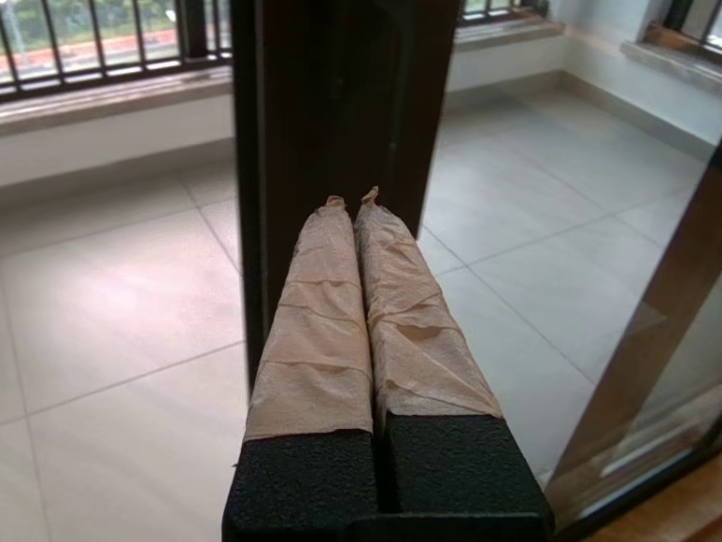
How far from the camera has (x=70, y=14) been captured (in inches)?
71.77

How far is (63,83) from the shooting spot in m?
1.920

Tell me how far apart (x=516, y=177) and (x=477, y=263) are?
1.777 ft

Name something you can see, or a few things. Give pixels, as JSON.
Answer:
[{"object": "handle", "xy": [425, 24]}, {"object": "stile", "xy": [317, 98]}]

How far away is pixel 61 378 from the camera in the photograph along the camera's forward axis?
1.394 m

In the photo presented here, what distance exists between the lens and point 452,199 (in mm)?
2132

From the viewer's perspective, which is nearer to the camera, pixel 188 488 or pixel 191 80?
pixel 188 488

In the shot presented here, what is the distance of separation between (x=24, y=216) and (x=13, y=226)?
0.177ft

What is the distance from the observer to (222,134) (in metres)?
2.069

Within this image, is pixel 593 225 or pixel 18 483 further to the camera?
pixel 593 225

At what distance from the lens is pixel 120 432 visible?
130.0 cm

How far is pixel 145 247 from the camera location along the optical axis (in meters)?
1.789

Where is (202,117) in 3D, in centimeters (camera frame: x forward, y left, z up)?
(200.4, 53.8, 51.9)

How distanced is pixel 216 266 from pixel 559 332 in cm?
97.6

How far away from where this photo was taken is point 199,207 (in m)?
1.952

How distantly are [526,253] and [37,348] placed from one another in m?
1.435

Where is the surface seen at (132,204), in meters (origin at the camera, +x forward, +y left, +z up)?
(1.929, 0.752, 0.219)
